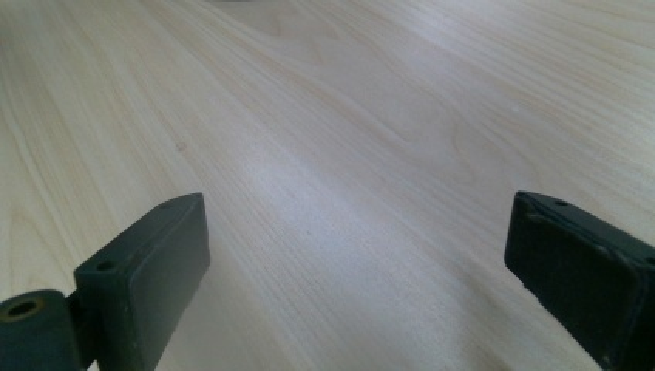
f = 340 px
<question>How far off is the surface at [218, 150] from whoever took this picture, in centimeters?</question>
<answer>16 centimeters</answer>
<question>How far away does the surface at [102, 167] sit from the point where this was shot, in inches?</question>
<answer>7 inches</answer>
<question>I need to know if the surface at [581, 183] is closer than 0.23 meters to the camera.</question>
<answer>yep</answer>
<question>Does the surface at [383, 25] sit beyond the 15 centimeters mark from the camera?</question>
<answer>yep</answer>
